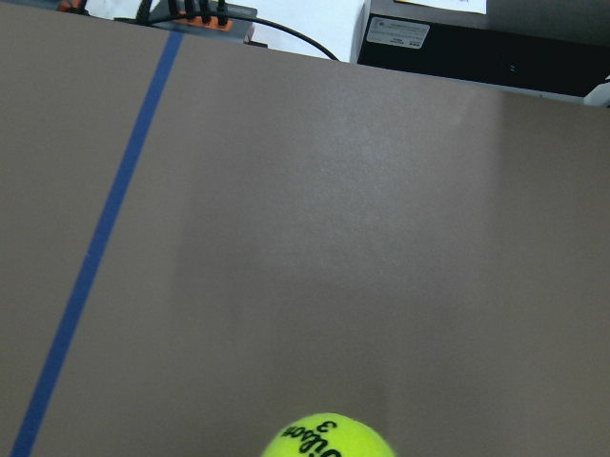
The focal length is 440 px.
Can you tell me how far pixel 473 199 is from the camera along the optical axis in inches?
11.10

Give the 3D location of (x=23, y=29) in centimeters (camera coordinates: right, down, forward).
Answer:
(-19.5, -13.8, 30.6)

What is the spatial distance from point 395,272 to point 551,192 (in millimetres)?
118

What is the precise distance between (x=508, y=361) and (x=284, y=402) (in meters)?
0.13

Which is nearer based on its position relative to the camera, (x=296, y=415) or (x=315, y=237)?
(x=296, y=415)

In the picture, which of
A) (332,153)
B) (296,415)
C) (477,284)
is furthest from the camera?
(332,153)

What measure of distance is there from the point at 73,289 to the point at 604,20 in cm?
42.3

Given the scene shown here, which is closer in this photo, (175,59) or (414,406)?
(414,406)

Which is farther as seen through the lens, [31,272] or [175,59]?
[175,59]

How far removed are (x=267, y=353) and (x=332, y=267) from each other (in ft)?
0.21

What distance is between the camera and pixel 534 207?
28.2cm

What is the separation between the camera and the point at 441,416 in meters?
0.24

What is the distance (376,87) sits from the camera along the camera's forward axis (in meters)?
0.30

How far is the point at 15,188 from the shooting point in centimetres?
27.4

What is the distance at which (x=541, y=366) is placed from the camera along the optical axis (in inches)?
9.91

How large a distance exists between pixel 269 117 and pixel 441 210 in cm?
12.8

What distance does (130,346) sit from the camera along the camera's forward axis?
0.820 ft

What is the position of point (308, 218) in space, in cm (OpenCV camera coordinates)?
(0.3, -0.6, 27.5)

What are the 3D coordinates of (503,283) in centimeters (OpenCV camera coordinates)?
(12.1, 3.3, 26.6)

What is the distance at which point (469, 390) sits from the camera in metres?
0.25

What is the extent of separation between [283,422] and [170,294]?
0.10 m

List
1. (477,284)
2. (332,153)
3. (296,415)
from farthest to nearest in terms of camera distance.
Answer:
(332,153) > (477,284) > (296,415)

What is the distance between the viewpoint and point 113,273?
0.857 feet
